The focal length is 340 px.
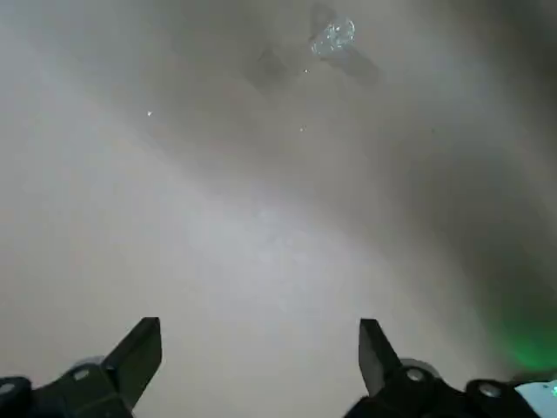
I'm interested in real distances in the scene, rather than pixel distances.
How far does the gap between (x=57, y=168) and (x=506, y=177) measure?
0.570 m

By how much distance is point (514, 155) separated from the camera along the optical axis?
0.457 metres

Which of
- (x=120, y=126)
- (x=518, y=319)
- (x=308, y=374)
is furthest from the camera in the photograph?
(x=518, y=319)

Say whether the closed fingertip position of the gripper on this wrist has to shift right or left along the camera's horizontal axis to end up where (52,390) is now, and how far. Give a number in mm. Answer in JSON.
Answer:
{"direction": "left", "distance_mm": 56}

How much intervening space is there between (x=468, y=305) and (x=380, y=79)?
1.180 feet

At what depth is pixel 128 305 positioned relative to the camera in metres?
0.429

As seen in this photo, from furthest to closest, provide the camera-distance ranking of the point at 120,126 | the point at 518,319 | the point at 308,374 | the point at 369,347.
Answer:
the point at 518,319 > the point at 308,374 > the point at 120,126 > the point at 369,347

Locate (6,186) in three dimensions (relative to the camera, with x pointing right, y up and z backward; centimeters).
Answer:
(-30.5, 3.0, -37.4)

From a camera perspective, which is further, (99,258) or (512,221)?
(512,221)

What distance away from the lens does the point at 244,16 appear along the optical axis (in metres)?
0.365

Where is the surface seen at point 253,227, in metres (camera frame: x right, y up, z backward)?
(-0.033, -0.018, -0.428)

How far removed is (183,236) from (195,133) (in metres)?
0.126

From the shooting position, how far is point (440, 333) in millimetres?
516

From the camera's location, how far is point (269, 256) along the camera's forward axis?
17.36 inches

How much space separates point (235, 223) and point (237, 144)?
97mm

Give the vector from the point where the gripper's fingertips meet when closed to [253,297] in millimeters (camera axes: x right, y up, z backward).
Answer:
(-27, -61, -296)

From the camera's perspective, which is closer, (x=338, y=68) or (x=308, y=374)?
(x=338, y=68)

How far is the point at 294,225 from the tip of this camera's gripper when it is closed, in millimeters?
283

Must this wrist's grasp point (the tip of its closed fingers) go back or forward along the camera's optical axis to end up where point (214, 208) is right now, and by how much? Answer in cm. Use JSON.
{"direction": "forward", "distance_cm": 25.8}

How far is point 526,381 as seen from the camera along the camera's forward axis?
57.2cm

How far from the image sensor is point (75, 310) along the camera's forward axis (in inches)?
16.57

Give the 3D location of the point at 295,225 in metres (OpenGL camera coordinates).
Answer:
(0.020, -0.014, -0.435)

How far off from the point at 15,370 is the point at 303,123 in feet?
1.576

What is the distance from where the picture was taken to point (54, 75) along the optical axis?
0.353 meters

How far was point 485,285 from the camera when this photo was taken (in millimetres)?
506

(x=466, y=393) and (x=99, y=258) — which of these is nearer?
(x=466, y=393)

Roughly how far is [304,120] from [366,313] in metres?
0.284
